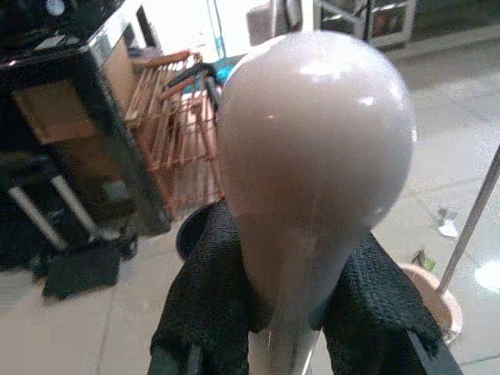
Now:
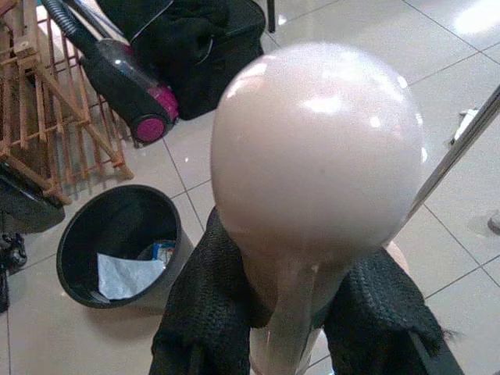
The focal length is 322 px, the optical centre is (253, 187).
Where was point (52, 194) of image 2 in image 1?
[169, 210]
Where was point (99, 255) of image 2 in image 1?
hidden
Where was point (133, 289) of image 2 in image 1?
hidden
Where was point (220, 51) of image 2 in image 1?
hidden
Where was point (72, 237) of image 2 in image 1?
[188, 227]
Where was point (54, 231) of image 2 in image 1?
[160, 238]
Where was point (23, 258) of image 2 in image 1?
[135, 251]
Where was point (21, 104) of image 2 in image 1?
[171, 143]
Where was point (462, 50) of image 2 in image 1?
out of view
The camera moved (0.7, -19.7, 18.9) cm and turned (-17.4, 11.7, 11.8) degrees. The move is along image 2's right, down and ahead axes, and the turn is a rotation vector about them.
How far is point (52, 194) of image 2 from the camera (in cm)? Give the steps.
In image 1: (169, 210)
Lens distortion: small
With the camera's turn undone = (169, 210) rotated by (17.4, -11.7, -11.8) degrees = (88, 135)
Disparity in y = 135 − 194 = -59 px
Pixels from centre = 135 − 187 = -52 px
Depth = (focal length × move down − pixels from centre × move ahead) ÷ disparity = (322 × (-19.7) − (-52) × 18.9) ÷ (-59) = (-6343.4 − (-982.8)) ÷ (-59) = -5360.6 ÷ (-59) = 90.9 cm
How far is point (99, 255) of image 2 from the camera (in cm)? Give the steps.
In image 1: hidden, so can't triangulate
Depth ≈ 70.2 cm
